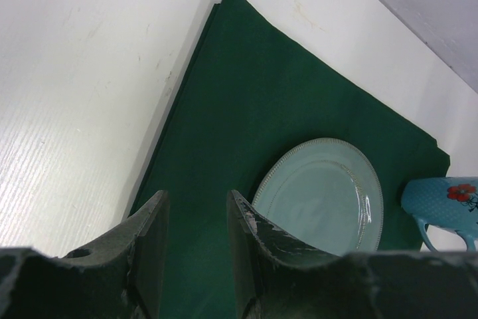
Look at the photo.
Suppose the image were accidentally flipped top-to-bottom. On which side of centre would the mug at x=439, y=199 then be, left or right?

Right.

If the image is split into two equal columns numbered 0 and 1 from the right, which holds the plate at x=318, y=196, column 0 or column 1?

Column 0.

